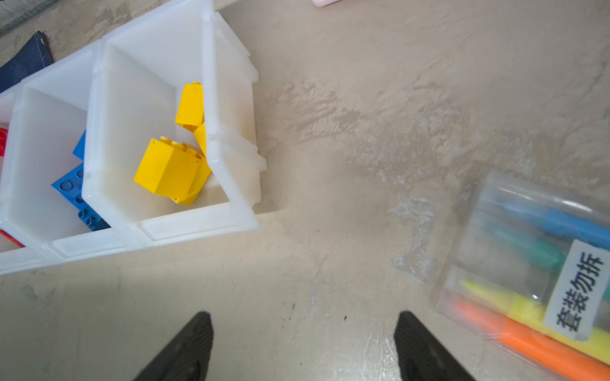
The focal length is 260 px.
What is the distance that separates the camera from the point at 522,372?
163 mm

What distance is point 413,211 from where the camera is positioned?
0.197 meters

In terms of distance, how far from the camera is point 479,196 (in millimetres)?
172

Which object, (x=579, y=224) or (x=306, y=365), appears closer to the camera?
(x=579, y=224)

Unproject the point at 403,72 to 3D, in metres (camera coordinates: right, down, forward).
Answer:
(0.084, -0.094, 0.216)

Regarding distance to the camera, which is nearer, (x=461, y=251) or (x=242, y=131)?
(x=461, y=251)

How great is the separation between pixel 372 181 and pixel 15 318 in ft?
1.559

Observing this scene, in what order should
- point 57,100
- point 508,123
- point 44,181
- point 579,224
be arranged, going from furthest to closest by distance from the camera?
1. point 57,100
2. point 44,181
3. point 508,123
4. point 579,224

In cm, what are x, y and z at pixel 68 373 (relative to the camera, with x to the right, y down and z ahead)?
(-26.1, 18.9, 28.7)

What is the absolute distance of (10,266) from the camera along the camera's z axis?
29.4 centimetres

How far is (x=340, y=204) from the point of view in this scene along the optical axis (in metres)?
0.216

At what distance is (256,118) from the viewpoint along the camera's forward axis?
0.846 ft

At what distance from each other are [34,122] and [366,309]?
37.0 centimetres

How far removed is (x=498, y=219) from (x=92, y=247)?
0.347m

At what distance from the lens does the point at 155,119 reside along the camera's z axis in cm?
26.3

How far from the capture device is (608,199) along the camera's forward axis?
161mm

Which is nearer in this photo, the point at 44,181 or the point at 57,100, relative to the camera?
the point at 44,181

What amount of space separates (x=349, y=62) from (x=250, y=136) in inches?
4.38

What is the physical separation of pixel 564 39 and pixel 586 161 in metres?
0.085

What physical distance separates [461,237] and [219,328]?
0.212 meters

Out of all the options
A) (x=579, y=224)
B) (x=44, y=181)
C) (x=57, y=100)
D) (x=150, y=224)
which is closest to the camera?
(x=579, y=224)

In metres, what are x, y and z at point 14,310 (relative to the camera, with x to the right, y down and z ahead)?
(-0.378, 0.146, 0.336)

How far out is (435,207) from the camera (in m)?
0.193
